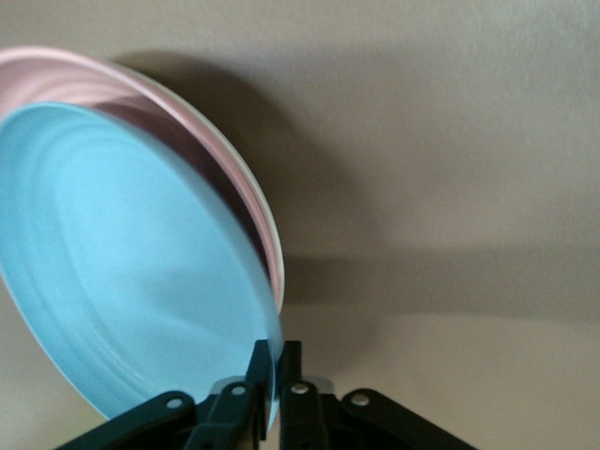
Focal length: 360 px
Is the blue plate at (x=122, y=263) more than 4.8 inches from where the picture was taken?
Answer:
yes
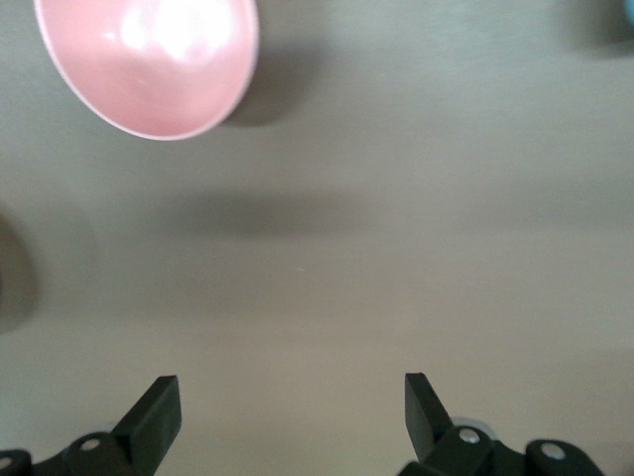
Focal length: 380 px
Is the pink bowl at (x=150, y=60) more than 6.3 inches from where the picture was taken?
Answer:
yes
